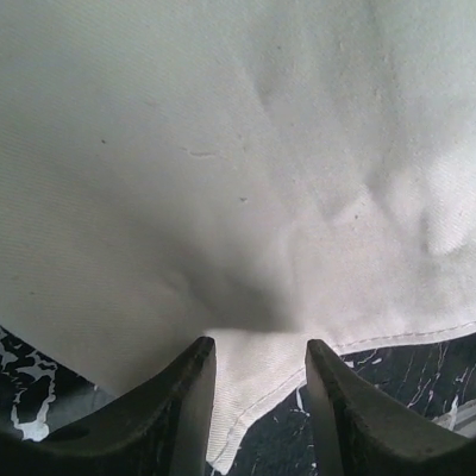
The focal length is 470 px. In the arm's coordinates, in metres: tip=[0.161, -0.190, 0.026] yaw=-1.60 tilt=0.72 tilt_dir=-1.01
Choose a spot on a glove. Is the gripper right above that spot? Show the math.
Glove: pixel (236, 179)
Going straight down, the gripper lands at: (244, 335)
Offset right in the image ≈ -0.003 m
Offset up in the image ≈ 0.053 m
Image right, in the arm's axes = (cos(yaw), sin(yaw)) = (cos(-1.60), sin(-1.60)) = (-0.029, -1.000)
Image up, in the arm's axes = (-sin(yaw), cos(yaw)) = (1.000, -0.029)
Move = offset right × image right + offset up × image up = -0.003 × (-0.029, -1.000) + 0.053 × (1.000, -0.029) = (0.053, 0.001) m
Goal = tip + move = (0.161, -0.190) + (0.053, 0.001) = (0.214, -0.189) m
Distance to move = √(0.053² + 0.001²) = 0.053 m
Lined up (within 0.02 m)? 0.053 ≥ 0.02, so no
